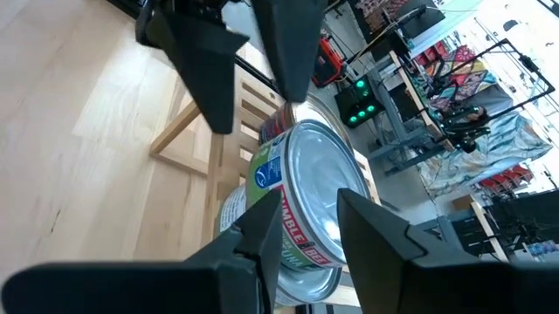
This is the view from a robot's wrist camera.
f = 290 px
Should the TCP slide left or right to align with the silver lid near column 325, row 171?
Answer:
Right.
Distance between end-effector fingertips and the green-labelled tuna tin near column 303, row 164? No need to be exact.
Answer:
0.04 m.
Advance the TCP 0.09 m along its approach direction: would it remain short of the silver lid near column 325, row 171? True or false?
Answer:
False.
